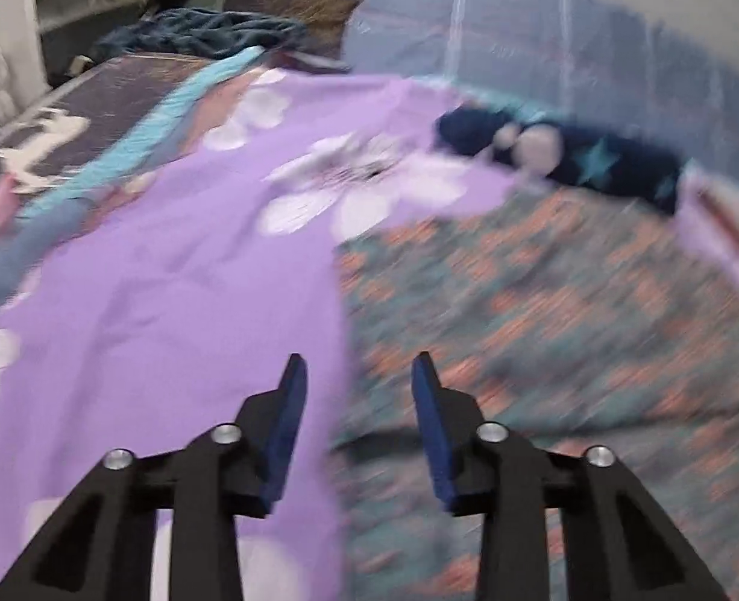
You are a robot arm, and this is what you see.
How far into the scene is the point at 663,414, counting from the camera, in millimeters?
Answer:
approx. 184 millimeters
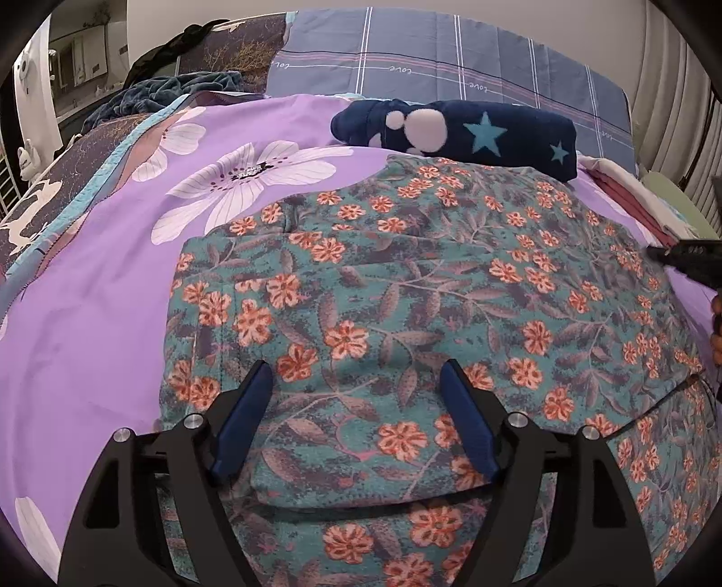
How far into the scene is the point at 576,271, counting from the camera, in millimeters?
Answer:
approx. 160 millimeters
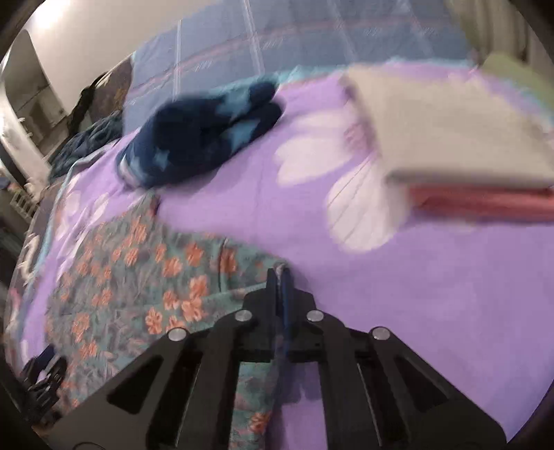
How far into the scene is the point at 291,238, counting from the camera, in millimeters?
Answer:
approx. 137 millimeters
